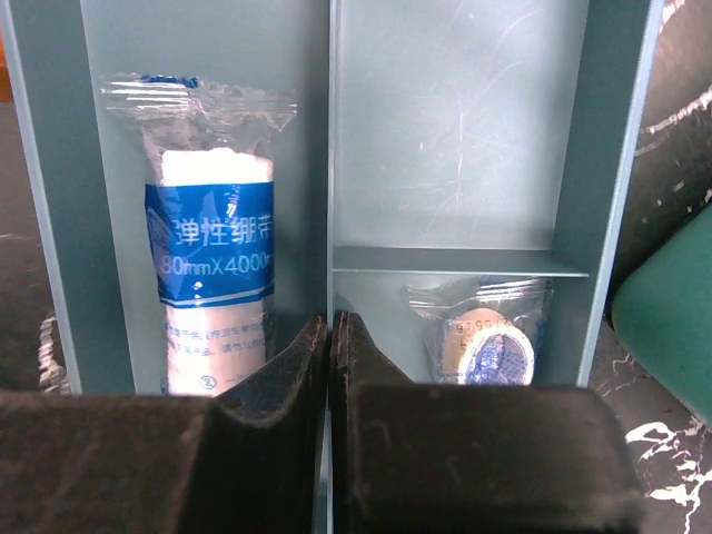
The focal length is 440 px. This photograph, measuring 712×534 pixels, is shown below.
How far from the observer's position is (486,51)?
0.148m

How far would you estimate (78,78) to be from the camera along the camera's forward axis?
0.435 feet

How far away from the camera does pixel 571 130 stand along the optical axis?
149mm

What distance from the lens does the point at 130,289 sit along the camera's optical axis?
151 millimetres

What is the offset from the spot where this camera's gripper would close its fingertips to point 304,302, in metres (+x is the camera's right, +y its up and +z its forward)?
(-0.011, 0.005, 0.012)

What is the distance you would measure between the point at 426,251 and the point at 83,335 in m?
0.114

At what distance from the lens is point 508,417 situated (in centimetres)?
3.3

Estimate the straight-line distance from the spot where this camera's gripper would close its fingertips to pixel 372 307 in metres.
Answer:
0.021

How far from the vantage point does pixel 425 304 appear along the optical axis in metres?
0.162

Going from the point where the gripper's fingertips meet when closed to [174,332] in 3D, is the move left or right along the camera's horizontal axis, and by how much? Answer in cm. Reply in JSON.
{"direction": "left", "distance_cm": 4.5}

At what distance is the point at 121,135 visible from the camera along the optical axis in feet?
0.469

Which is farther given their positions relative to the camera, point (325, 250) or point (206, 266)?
point (325, 250)

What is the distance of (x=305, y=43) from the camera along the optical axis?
5.83 inches

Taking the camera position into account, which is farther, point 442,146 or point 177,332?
point 442,146

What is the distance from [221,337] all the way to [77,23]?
10.6 centimetres

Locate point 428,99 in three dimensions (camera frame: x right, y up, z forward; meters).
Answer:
(0.025, 0.059, 0.151)

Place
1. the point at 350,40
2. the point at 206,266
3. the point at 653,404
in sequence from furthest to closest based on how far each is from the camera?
the point at 653,404, the point at 350,40, the point at 206,266

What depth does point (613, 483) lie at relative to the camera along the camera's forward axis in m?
0.030

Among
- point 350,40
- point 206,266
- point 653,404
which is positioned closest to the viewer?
point 206,266

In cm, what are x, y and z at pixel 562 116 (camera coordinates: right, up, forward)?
(7.1, 5.3, 15.0)

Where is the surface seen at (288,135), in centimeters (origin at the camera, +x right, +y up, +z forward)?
(-2.3, 4.6, 14.9)

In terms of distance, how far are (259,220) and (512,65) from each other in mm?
101

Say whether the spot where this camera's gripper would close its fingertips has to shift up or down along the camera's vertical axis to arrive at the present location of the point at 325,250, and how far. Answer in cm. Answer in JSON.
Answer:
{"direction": "up", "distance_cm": 2.4}

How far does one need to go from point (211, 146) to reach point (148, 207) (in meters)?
0.027

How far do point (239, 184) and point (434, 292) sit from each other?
0.261 feet

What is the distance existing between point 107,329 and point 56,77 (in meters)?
0.078

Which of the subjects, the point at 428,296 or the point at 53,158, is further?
the point at 428,296
